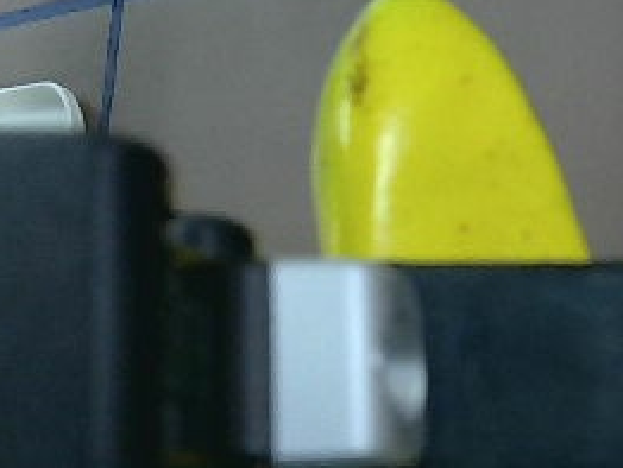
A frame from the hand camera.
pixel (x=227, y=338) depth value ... 0.10 m.
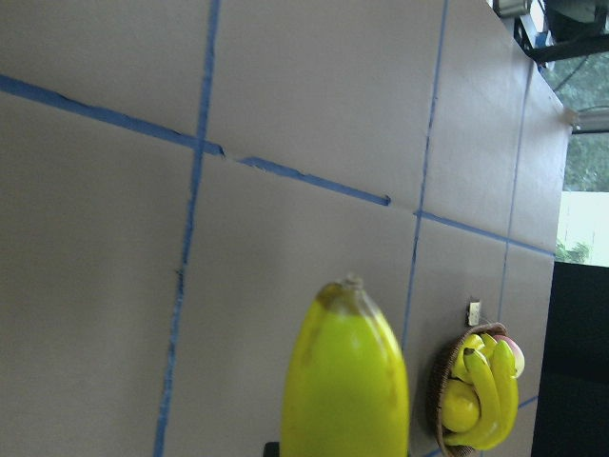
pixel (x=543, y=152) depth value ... 1.12 m.
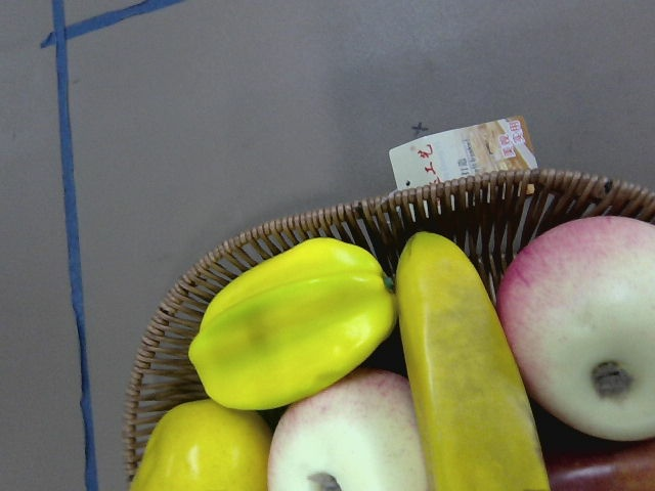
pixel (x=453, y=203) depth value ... 0.22 m.
